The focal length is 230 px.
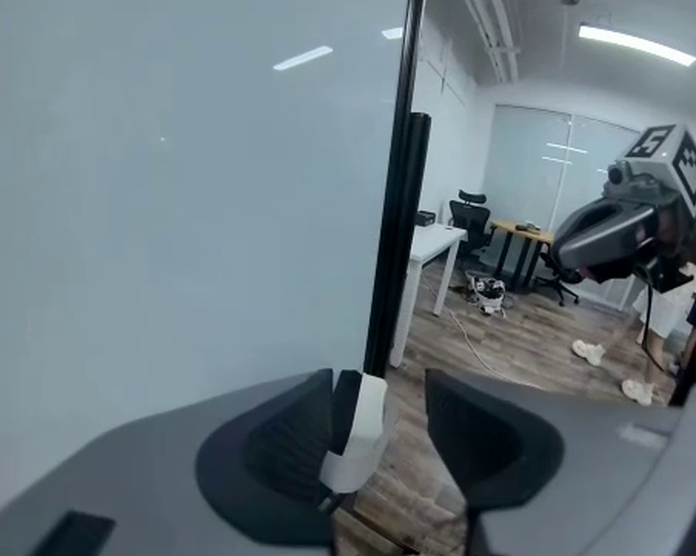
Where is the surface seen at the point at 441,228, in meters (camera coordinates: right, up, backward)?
(0.714, 0.376, -1.670)

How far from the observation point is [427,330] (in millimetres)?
1770

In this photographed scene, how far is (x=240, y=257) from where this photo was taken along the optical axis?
0.343 ft

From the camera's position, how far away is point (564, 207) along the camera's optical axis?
2.23 m

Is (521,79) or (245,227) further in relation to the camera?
(521,79)

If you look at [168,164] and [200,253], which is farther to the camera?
[200,253]

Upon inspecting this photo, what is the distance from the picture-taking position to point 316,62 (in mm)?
88

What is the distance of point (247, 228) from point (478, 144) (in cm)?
363.9

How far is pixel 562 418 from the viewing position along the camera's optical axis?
1.59 inches

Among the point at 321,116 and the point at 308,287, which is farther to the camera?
the point at 308,287

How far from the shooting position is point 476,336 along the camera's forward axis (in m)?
1.71

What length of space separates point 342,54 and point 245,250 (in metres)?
0.12

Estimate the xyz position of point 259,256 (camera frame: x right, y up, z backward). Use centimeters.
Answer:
(-4.4, 1.0, -11.2)

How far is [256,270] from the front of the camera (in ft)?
0.37

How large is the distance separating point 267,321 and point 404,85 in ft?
0.63

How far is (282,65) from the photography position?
7.8 centimetres

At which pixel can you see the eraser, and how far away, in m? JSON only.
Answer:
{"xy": [358, 427], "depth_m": 0.145}

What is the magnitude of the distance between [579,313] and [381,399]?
3261mm
